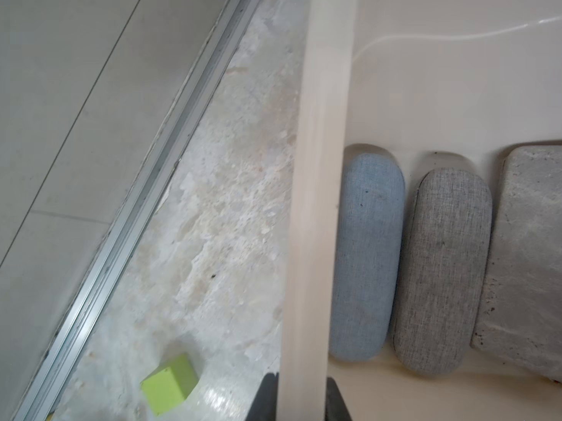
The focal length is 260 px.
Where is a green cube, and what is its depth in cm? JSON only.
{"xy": [168, 385], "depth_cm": 21.5}
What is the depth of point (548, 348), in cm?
16.5
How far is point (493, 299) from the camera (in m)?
0.170
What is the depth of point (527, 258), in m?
0.166
